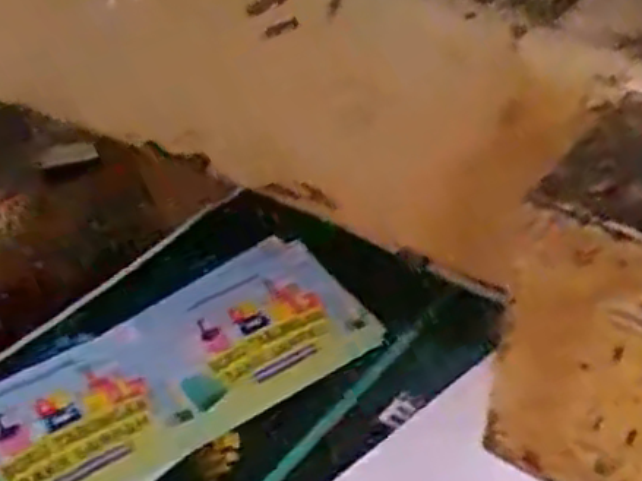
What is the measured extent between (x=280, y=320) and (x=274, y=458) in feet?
0.36

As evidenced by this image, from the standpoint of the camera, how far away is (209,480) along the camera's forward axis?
611 mm

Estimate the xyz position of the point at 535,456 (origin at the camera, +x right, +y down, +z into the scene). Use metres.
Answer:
(0.086, 0.087, 0.387)

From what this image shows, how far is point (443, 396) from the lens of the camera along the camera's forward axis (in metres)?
0.65

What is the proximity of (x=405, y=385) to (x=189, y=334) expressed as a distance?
156 millimetres

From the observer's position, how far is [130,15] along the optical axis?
571 mm

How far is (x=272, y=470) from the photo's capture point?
61.4cm

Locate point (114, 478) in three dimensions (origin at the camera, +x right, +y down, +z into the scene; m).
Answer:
(-0.129, 0.149, 0.594)

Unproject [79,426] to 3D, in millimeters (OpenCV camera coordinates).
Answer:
(-154, 119, 607)

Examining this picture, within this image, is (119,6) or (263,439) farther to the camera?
(263,439)

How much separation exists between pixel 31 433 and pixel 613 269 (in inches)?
16.05

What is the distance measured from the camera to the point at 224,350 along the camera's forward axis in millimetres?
673

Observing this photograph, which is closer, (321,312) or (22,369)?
(22,369)

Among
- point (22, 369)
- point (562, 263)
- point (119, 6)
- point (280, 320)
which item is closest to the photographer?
point (562, 263)

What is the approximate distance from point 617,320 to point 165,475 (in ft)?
1.18

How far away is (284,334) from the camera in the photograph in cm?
69.0

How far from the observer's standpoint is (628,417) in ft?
1.14

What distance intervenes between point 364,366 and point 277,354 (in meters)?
0.06

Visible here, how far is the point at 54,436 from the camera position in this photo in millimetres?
600

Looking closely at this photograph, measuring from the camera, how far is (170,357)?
65.9 centimetres

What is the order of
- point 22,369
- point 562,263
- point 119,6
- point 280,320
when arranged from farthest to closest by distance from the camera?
point 280,320 → point 22,369 → point 119,6 → point 562,263

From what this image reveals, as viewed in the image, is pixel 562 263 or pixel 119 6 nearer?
pixel 562 263

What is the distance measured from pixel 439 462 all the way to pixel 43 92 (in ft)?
1.24
